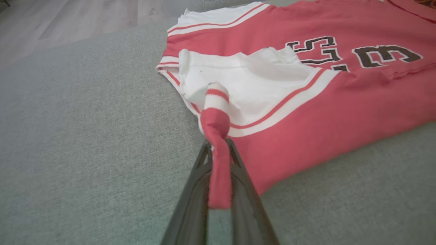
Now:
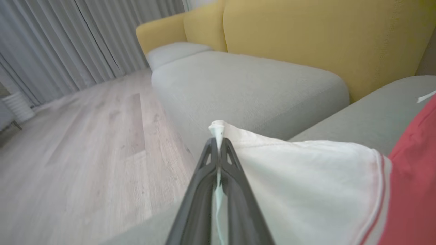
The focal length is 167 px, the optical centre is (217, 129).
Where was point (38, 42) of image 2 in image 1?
out of view
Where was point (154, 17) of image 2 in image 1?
out of view
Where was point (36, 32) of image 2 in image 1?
out of view
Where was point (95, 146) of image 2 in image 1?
[88, 28]
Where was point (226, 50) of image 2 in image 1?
out of view
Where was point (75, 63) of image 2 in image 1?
out of view
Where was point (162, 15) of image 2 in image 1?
out of view
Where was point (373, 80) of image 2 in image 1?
out of view
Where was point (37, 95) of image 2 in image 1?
out of view
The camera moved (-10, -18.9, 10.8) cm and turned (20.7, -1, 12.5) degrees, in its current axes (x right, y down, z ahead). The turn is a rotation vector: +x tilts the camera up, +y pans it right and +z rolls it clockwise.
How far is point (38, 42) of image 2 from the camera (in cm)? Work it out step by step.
In image 1: out of view, so can't triangulate
Estimated depth ≈ 232.9 cm
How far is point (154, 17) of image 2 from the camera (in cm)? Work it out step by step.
In image 1: out of view, so can't triangulate
Estimated depth ≈ 279.6 cm
